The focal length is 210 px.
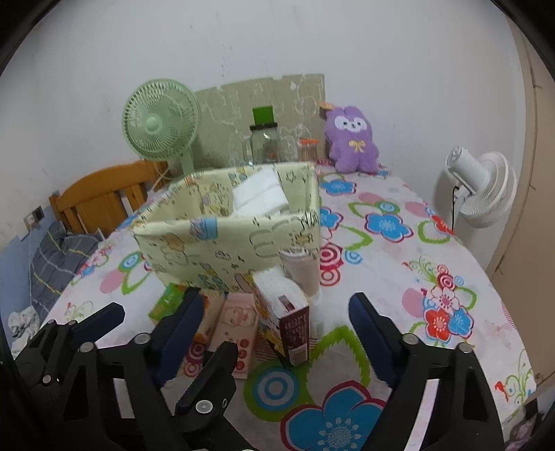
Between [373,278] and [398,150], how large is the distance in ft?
1.925

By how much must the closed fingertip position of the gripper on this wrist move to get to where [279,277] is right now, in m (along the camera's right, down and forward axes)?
(0.001, -0.009, 0.018)

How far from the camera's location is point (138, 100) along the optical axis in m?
0.348

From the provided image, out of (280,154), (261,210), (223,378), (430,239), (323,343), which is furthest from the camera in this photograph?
(280,154)

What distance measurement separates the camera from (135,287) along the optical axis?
25.5 cm

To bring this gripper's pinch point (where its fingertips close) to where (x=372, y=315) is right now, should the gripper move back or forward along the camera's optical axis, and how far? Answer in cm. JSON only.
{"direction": "back", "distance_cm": 4.5}

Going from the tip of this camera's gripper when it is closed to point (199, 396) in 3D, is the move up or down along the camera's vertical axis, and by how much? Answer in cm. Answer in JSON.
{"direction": "down", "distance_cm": 3.1}

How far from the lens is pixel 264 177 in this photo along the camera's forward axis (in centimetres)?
26.3

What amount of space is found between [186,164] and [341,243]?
487mm

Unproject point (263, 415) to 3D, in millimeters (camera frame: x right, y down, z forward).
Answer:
(-9, 136, 122)

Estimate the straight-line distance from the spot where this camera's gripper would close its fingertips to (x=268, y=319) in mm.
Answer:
22

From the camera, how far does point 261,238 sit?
17.3 cm

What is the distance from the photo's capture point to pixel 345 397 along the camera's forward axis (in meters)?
0.125

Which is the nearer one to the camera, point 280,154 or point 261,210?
point 261,210

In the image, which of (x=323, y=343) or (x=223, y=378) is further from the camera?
(x=323, y=343)

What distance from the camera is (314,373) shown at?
148 millimetres

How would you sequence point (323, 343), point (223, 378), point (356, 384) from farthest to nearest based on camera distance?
point (323, 343) → point (356, 384) → point (223, 378)

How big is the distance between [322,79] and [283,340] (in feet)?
2.174

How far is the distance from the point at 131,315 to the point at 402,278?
33.5 cm

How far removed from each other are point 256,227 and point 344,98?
23.18 inches

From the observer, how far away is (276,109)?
562 millimetres

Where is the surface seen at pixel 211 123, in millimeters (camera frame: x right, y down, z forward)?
(-205, -364, 592)

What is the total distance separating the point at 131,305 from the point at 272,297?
218 millimetres

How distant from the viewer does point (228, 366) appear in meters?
0.093

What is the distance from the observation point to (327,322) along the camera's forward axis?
0.188 metres

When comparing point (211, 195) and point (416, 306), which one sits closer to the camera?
point (416, 306)

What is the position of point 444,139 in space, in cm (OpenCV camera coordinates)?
(61.5, -35.7, 53.4)
